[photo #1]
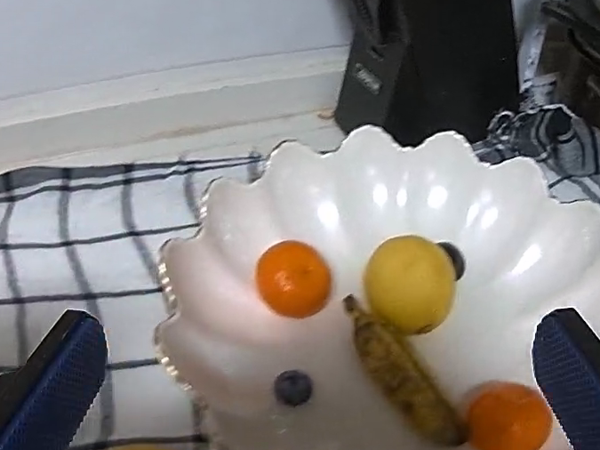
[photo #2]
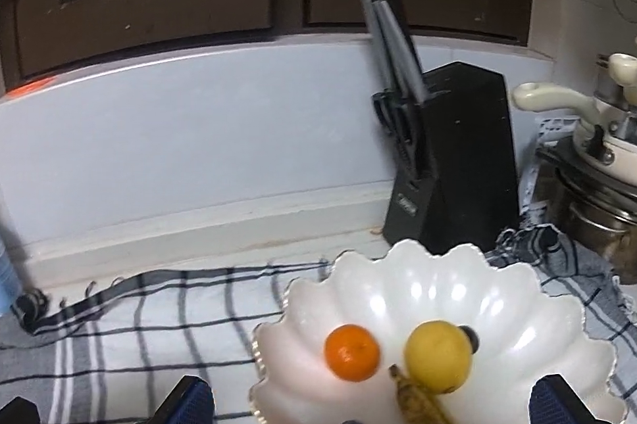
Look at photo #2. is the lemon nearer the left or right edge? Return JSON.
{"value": "right"}
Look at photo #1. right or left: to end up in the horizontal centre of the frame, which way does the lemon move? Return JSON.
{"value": "left"}
